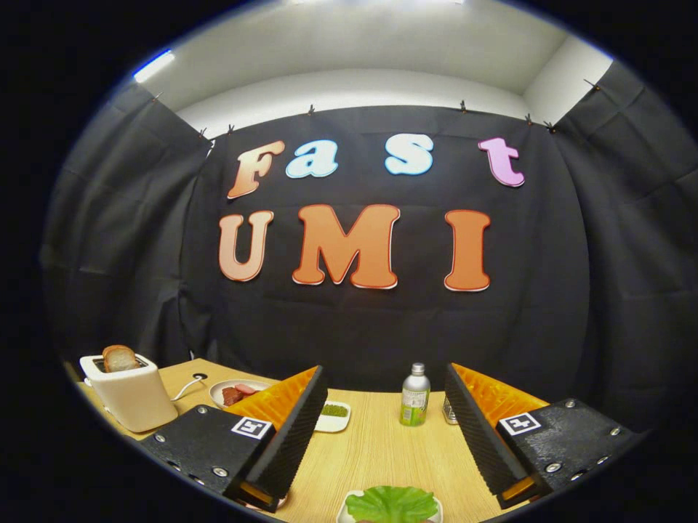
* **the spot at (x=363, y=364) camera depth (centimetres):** 74
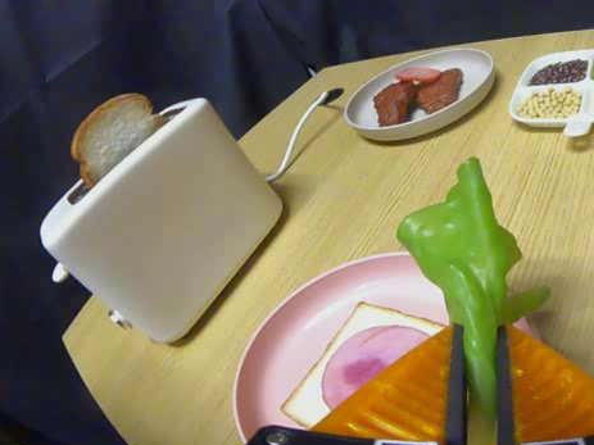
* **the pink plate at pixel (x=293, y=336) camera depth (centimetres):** 30
